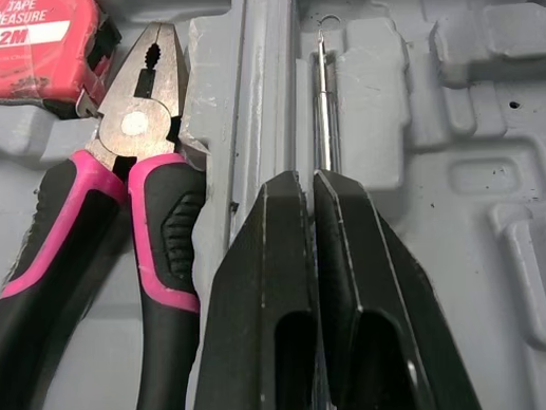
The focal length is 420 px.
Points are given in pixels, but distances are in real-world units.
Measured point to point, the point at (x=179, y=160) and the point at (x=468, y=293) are eight centimetres apart.
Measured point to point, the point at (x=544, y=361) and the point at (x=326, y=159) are seven centimetres apart.
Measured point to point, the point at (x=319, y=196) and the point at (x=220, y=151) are three centimetres apart.
